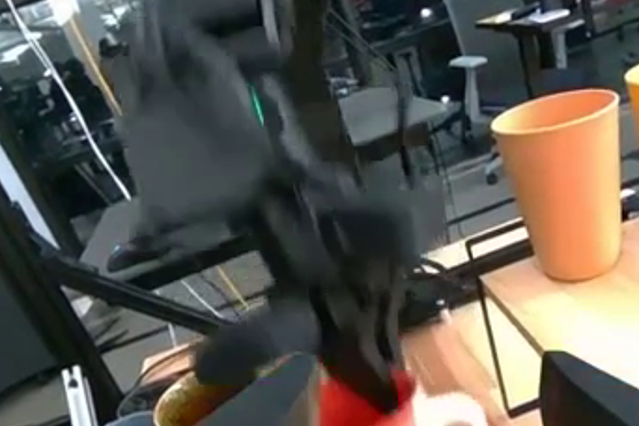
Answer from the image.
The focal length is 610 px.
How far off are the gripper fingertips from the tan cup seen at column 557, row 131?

12.7 in

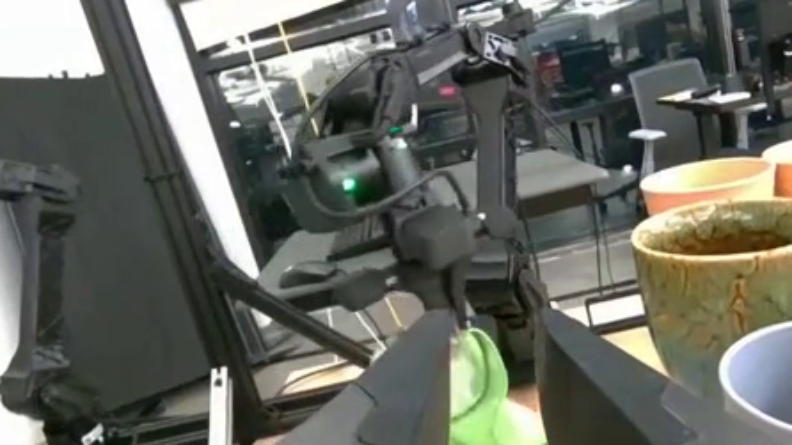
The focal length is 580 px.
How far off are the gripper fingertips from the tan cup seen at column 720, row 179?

13.8 in

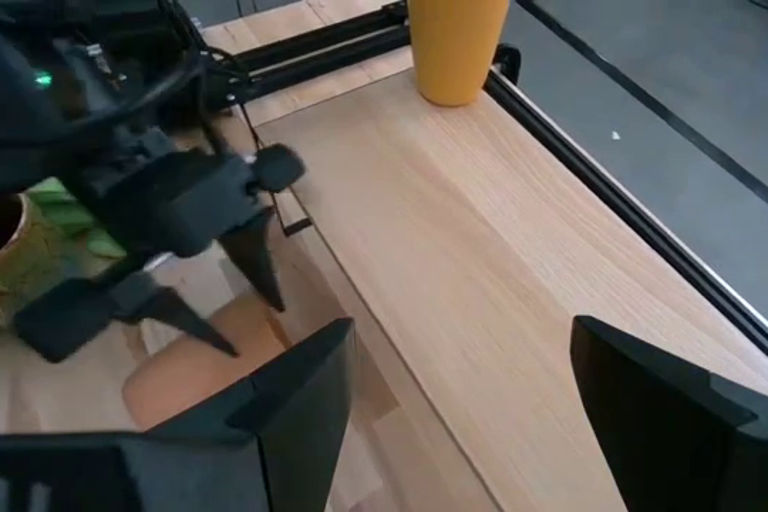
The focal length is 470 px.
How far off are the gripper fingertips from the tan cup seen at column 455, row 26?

12.6 in

